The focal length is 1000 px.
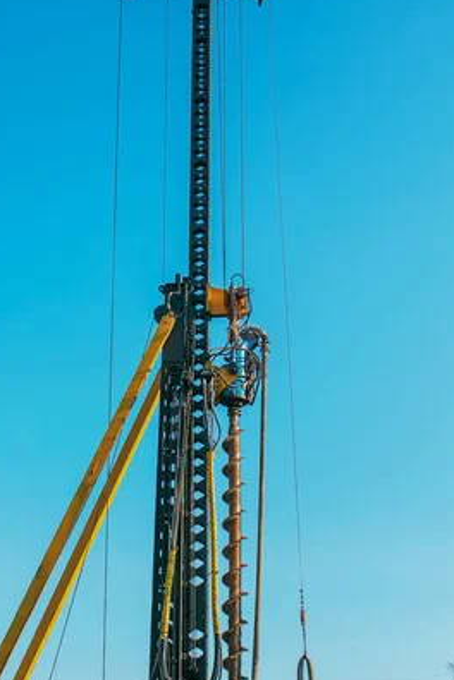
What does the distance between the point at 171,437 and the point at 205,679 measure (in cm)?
391

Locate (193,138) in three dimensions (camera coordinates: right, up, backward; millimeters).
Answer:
(-633, 3772, -18942)

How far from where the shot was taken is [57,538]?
657 inches

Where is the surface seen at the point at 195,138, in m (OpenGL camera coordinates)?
(-0.60, 3.77, -18.93)

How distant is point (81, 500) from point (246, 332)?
4.51 m

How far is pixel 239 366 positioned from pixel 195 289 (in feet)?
11.4

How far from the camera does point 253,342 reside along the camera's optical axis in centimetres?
1473

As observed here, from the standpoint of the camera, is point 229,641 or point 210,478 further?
point 210,478

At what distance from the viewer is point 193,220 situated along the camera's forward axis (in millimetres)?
18188

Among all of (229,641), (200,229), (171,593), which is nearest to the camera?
(229,641)

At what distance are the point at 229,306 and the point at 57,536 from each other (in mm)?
4828

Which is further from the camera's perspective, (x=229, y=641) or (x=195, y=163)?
(x=195, y=163)

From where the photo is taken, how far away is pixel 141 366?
57.1ft

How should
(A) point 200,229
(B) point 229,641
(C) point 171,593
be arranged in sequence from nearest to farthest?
(B) point 229,641 < (C) point 171,593 < (A) point 200,229

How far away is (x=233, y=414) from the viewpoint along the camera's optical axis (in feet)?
43.2

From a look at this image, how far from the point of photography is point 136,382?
1748 centimetres

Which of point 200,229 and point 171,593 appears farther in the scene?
point 200,229

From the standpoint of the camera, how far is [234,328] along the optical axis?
15.0 m

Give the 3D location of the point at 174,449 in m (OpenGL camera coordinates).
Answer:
(-0.87, -1.81, -16.59)

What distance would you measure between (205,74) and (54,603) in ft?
33.5

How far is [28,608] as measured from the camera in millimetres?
16074

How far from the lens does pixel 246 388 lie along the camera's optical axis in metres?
14.1

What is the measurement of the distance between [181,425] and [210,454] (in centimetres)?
73
